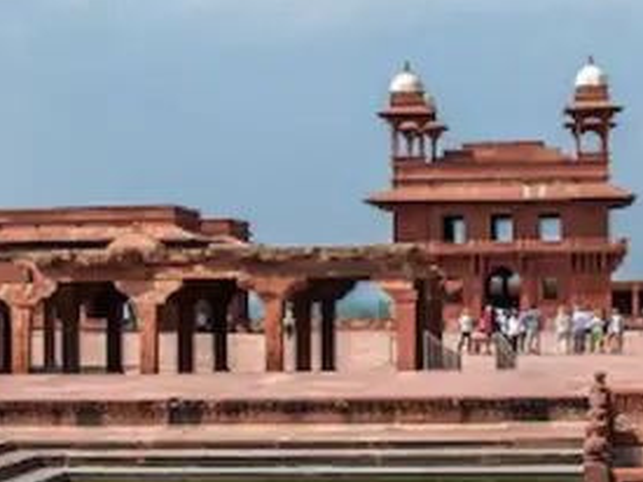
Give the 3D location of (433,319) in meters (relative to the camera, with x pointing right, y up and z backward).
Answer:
(1.95, -1.36, -33.39)

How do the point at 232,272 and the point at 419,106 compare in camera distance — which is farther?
the point at 419,106

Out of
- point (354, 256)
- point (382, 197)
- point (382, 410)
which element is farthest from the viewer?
point (382, 197)

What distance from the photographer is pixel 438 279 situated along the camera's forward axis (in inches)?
1261

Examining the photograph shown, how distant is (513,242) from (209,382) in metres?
26.2

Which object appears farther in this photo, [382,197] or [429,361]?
[382,197]

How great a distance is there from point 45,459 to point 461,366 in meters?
12.7

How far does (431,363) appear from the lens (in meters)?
29.5

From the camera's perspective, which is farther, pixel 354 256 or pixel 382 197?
pixel 382 197

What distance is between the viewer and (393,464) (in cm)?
1869

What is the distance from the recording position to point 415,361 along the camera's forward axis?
29.0 metres

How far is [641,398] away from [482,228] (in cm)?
3632

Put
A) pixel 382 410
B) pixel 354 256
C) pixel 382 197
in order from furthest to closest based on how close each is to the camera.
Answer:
pixel 382 197 > pixel 354 256 > pixel 382 410

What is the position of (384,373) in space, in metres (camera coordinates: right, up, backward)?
(0.93, -1.96, -28.49)

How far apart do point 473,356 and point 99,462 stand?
1825cm

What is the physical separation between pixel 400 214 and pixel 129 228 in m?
10.8

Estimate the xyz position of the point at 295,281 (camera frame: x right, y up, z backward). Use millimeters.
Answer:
(-380, -601, -28241)

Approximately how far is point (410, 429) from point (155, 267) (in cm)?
874

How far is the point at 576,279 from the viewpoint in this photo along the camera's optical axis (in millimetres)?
50896

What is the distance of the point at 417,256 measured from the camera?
28168 mm

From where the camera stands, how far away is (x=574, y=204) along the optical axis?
5115cm

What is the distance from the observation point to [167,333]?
172 ft

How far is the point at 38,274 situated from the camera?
2873cm
